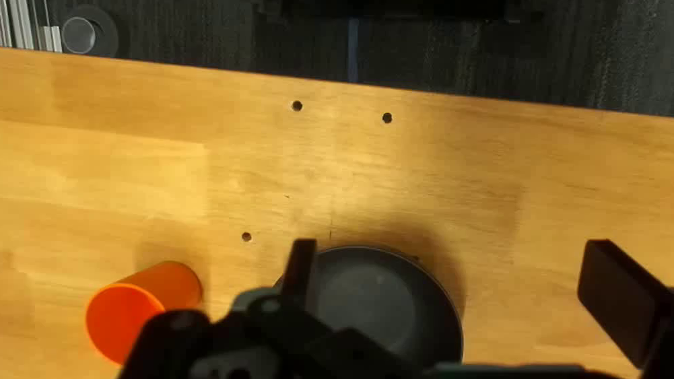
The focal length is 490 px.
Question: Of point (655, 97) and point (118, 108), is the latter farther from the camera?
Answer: No.

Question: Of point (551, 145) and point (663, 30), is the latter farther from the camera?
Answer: Yes.

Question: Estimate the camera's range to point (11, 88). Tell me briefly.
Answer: The depth is 482 mm.

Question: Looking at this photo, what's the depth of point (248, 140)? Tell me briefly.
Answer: Looks like 454 mm.

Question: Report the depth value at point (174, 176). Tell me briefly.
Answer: Depth: 473 mm.

